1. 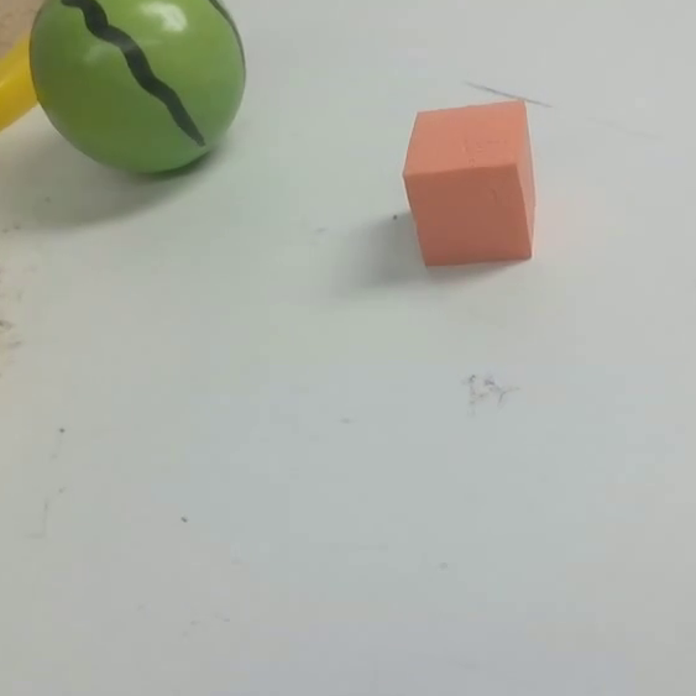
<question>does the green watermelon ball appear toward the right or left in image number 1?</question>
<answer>left</answer>
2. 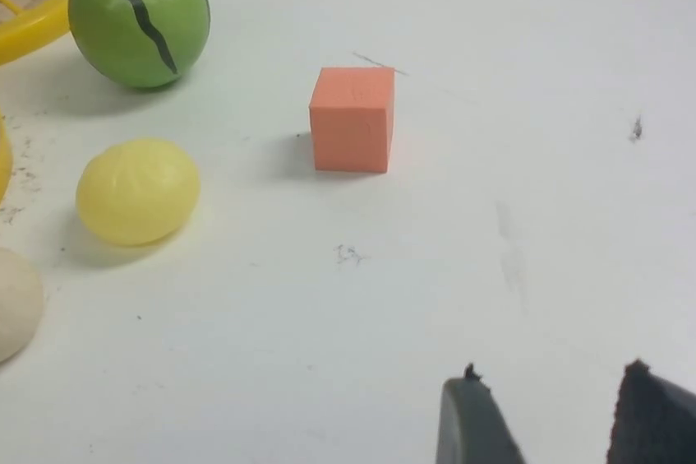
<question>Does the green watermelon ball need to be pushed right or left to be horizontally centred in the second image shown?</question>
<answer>right</answer>
